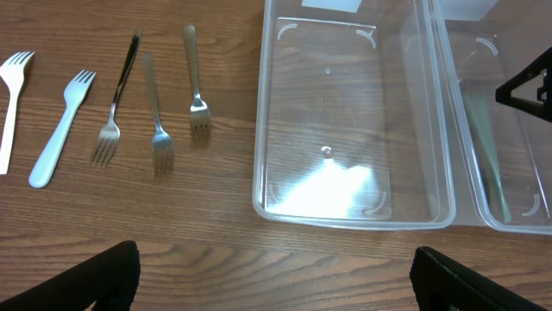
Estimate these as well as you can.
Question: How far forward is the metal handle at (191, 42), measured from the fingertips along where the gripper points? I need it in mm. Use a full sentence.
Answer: For the fingertips to be even with the metal handle at (191, 42), the arm must advance 352 millimeters.

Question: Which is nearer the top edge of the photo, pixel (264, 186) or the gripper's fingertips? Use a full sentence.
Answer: Pixel (264, 186) is closer to the top edge than the gripper's fingertips.

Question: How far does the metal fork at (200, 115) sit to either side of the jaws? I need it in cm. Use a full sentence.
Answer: Compared with the fingertips, the metal fork at (200, 115) sits off to the side by 9.8 centimeters to the left.

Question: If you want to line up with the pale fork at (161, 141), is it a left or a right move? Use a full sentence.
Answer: In this image, the pale fork at (161, 141) sits on the gripper's left.

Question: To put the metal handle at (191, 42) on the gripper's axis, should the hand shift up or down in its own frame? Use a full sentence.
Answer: To aim directly at the metal handle at (191, 42), the end effector must shift, in its own frame, up.

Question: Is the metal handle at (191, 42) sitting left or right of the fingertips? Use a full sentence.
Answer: To center on the metal handle at (191, 42), the arm must translate left.

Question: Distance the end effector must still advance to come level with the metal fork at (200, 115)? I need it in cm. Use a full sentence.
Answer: To be level with the metal fork at (200, 115), the gripper must still advance 27.4 centimeters.

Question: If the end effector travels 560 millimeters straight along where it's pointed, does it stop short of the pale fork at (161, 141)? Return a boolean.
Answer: False

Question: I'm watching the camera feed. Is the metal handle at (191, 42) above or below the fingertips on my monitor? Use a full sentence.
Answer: In the picture, the metal handle at (191, 42) is above the fingertips.

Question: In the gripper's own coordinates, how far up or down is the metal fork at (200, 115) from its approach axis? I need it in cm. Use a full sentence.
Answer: The up/down move of the end effector in its own frame that lines it up with the metal fork at (200, 115) is 3.9 centimeters down.

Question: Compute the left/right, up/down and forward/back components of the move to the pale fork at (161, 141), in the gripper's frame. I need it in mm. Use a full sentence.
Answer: The hand-frame displacement from the fingertips to the pale fork at (161, 141) is 143 millimeters to the left, 64 millimeters down and 248 millimeters forward.

